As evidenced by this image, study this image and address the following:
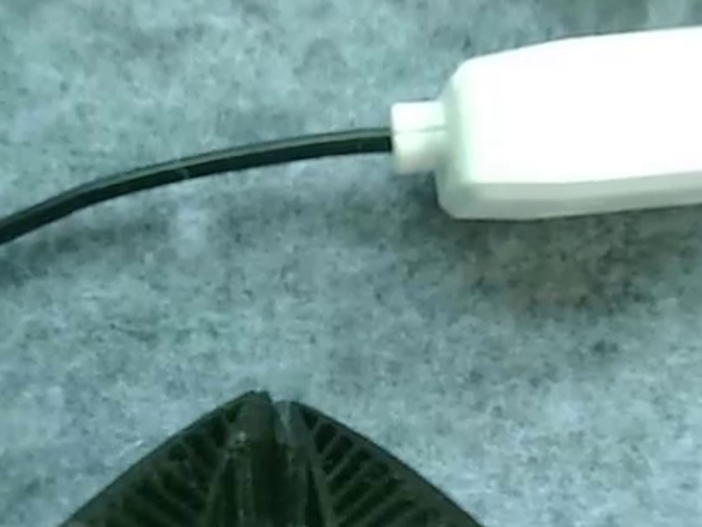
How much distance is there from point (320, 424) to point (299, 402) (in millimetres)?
11

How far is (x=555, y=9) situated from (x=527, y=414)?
66 mm

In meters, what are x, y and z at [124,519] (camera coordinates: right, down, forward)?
(-0.027, 0.030, 0.092)

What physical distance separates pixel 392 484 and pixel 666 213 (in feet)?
0.22

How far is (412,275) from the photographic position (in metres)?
0.12

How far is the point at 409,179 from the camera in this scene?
4.92 inches

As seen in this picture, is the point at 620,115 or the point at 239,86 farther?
the point at 239,86

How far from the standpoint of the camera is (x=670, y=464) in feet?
0.41

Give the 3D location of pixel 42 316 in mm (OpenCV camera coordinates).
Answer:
(-48, 8, 119)

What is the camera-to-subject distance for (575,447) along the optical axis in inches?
4.94

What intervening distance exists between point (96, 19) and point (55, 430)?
0.211ft

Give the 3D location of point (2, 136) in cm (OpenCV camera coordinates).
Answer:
(-5.4, -2.0, 12.0)

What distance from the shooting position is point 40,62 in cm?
12.0

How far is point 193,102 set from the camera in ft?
0.40

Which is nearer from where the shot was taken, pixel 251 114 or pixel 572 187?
pixel 572 187

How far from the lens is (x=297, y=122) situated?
0.12m

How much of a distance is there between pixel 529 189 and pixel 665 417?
51 mm

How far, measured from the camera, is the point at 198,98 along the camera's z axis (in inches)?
4.82

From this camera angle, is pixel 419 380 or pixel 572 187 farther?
pixel 419 380

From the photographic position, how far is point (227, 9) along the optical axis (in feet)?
0.41
